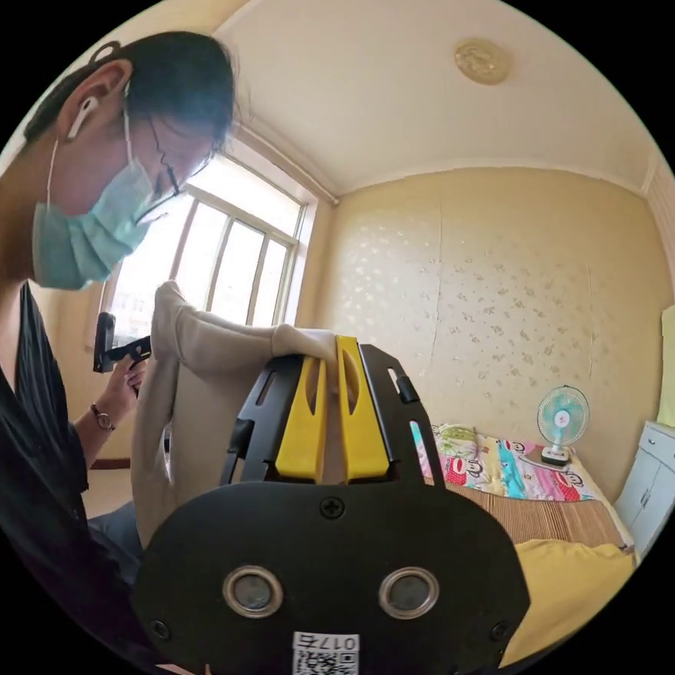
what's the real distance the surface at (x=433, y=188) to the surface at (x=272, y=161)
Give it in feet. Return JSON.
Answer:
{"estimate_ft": 6.3}
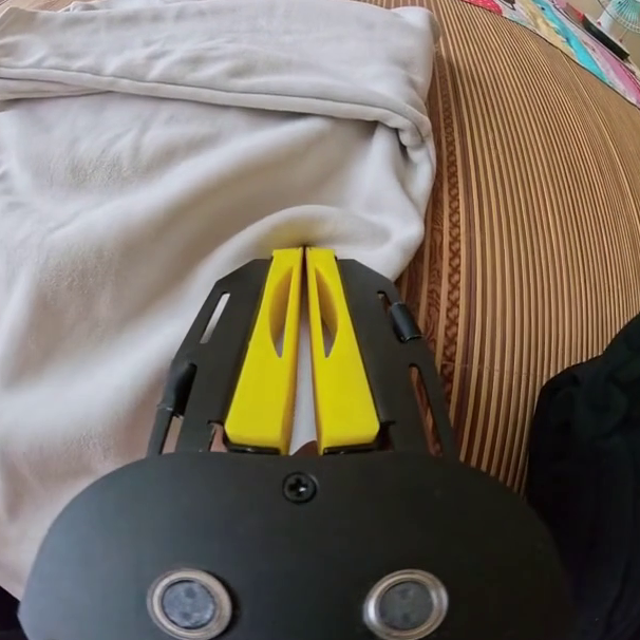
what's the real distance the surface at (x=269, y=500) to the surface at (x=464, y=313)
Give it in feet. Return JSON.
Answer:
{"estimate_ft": 0.6}
